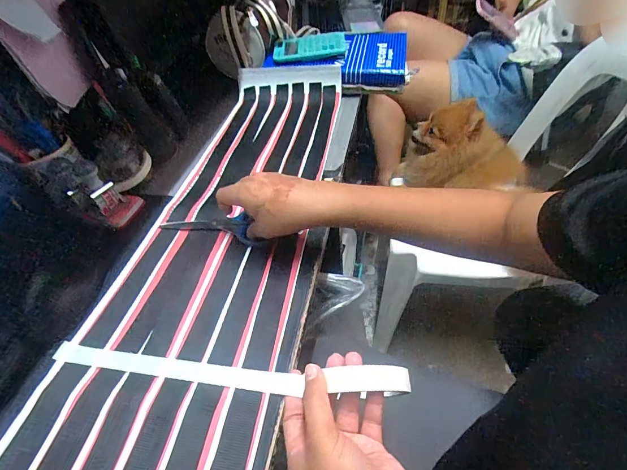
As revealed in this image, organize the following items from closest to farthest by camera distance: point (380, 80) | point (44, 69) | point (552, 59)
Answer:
point (44, 69) → point (380, 80) → point (552, 59)

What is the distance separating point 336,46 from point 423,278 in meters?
0.517

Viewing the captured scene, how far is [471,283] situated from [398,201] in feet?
1.472

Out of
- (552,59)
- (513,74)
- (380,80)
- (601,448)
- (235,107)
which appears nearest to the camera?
(601,448)

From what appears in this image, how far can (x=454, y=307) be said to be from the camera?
755mm

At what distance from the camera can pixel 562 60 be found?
87.8cm

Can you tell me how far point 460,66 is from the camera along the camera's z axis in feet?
3.577

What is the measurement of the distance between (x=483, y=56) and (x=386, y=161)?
0.452 meters

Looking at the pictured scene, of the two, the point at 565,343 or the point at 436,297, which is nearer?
the point at 565,343

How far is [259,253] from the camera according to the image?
1.415ft

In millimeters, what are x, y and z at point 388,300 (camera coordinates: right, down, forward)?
(190, 165, 878)

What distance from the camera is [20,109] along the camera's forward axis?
43.0 cm

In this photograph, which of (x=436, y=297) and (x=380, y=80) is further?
(x=436, y=297)

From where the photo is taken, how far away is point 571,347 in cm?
31.4

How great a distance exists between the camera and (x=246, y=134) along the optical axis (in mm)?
741

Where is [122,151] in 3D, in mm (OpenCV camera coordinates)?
(-279, -122, 509)

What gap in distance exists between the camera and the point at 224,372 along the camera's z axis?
0.320 meters

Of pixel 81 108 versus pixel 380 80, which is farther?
pixel 380 80

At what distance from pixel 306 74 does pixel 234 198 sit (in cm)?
42.9

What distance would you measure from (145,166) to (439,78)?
1027mm

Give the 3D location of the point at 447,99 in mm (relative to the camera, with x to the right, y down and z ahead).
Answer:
(484, -490, 1254)

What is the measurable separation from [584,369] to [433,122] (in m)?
0.601

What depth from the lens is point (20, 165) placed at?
1.448ft
